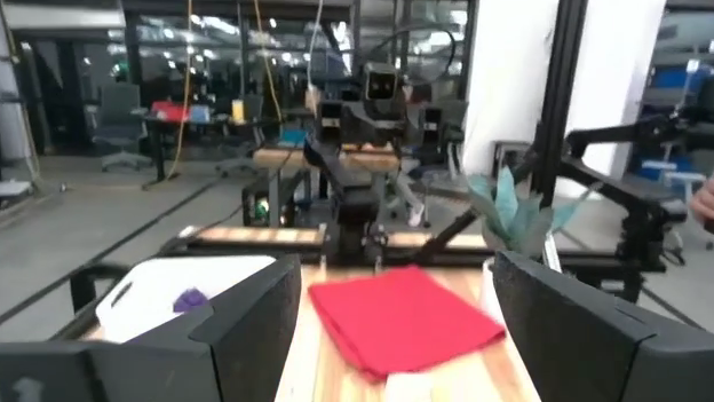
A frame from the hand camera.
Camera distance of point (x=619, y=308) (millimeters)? 68 mm.
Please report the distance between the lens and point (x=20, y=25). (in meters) 4.383 m.
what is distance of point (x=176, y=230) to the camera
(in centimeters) 314.4 cm.
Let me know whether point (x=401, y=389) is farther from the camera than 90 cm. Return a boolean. False
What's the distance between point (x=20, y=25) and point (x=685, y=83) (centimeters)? 763.7 cm.
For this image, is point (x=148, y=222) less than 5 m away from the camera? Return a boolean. True
